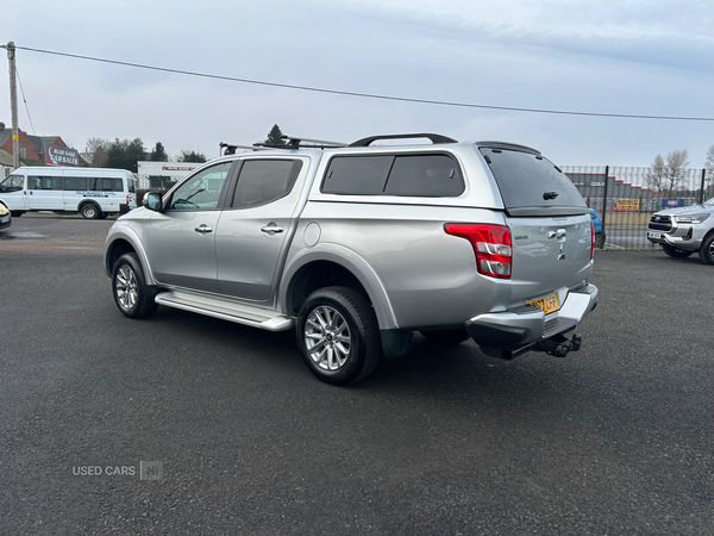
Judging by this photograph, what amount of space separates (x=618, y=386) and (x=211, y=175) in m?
4.13

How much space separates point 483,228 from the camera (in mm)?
3516

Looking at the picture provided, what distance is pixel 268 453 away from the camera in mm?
3234

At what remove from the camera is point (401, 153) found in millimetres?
4121

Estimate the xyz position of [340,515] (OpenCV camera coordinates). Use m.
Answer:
(-0.08, 1.18, 2.65)

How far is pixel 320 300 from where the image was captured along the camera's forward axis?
427 centimetres

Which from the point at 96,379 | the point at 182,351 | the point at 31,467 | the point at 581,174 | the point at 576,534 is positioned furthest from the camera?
the point at 581,174

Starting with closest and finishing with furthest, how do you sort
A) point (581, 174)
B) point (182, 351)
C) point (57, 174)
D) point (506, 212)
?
point (506, 212)
point (182, 351)
point (581, 174)
point (57, 174)

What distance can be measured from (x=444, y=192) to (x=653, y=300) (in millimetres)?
5612

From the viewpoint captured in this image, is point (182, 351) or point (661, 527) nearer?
point (661, 527)

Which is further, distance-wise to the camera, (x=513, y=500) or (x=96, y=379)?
(x=96, y=379)

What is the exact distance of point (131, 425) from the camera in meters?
3.55

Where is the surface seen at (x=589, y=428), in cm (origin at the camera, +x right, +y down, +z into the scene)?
(153, 105, 365)

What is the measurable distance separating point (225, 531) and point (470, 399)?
217 cm

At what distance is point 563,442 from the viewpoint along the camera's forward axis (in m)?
3.45

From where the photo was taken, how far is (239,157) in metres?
5.26

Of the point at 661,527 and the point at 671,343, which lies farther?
the point at 671,343

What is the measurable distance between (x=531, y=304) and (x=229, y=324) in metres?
3.58

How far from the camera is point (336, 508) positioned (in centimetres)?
271

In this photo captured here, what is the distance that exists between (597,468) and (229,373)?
2825mm

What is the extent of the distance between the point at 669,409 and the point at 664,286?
19.9 ft

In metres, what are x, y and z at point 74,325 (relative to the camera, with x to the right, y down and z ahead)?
(-3.05, 0.62, 5.99)

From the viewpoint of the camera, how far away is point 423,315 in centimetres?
379
